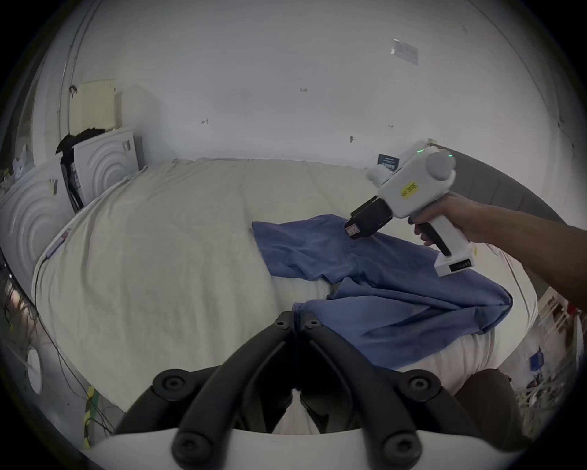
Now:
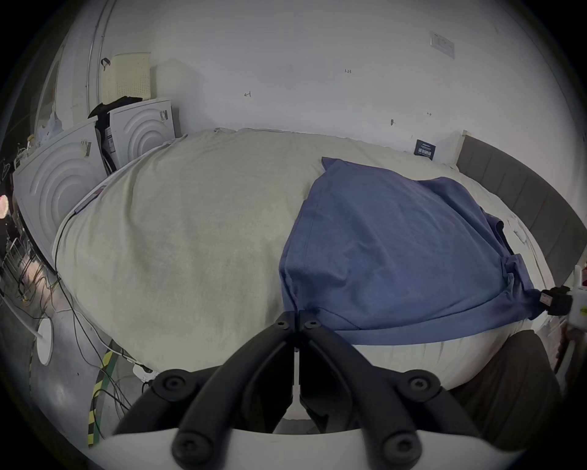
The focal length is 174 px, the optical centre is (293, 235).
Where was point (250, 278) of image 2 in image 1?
[166, 349]
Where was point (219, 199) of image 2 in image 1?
[150, 262]
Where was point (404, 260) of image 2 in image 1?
hidden
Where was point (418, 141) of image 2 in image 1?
[380, 156]
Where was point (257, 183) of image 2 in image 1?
[185, 240]
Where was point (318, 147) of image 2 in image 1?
[264, 180]
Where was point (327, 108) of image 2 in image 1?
[283, 131]
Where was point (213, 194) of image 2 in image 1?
[147, 255]
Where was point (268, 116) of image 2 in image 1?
[225, 143]
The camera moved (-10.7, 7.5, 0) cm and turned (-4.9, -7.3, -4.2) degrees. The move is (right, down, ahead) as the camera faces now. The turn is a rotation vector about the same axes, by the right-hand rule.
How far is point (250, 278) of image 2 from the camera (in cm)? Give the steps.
In image 1: (166, 349)
Lens distortion: too large to triangulate
Estimated depth ≈ 18.6 cm
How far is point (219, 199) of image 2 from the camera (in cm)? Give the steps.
In image 1: (150, 262)
Lens distortion: too large to triangulate
Estimated depth ≈ 29.8 cm
